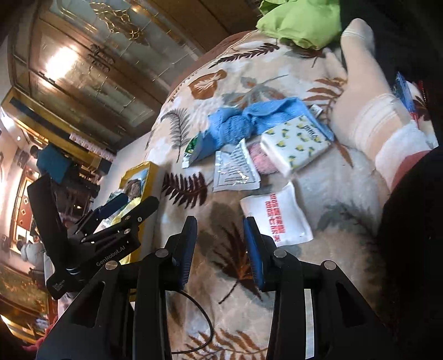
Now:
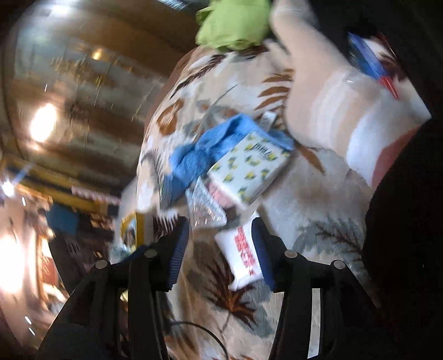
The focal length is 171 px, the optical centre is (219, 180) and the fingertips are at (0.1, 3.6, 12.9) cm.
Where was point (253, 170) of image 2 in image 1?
[302, 145]
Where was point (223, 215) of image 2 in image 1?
[257, 180]
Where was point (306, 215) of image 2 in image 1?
[334, 197]
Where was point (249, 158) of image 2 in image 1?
[300, 134]
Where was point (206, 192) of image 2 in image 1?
[246, 154]
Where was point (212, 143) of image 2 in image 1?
[263, 114]
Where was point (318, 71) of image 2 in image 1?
[370, 88]
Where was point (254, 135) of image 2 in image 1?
[304, 118]
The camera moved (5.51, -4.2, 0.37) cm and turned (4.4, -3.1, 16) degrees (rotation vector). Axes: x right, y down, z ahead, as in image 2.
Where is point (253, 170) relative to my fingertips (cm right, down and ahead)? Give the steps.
Match in image 1: (302, 145)
Lens distortion: too large to triangulate
Depth ≈ 16.5 cm
Right of the camera = (x − centre x) × depth / focal length = (253 − 219) × 16.5 / 171 = 3.3 cm
Down from the camera = (y − centre y) × depth / focal length = (170 − 180) × 16.5 / 171 = -1.0 cm
Offset = (right, down, depth) − fingertips = (3.3, -1.0, 16.5) − (0.1, 3.6, 12.9) = (3.2, -4.6, 3.6) cm
Is that point where the fingertips would close? no
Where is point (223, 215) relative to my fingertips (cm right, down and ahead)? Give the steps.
Match in image 1: (257, 180)
Lens distortion: small
With the camera's turn undone = (257, 180) rotated by (-4.4, 3.1, -16) degrees = (267, 181)
Shift in x = 267 − 223 = 44 px
Pixels from centre = 267 − 219 = 48 px
Depth = (focal length × move right − pixels from centre × move ahead) / shift = (171 × 5.51 − 48 × 0.37) / 44 = (942.21 − 17.76) / 44 = 924.45 / 44 = 21.0 cm
Right of the camera = (x − centre x) × depth / focal length = (223 − 219) × 21.0 / 171 = 0.5 cm
Down from the camera = (y − centre y) × depth / focal length = (215 − 180) × 21.0 / 171 = 4.3 cm
Offset = (right, down, depth) − fingertips = (0.5, 4.3, 21.0) − (0.1, 3.6, 12.9) = (0.4, 0.7, 8.1) cm
Is that point where the fingertips would close? no
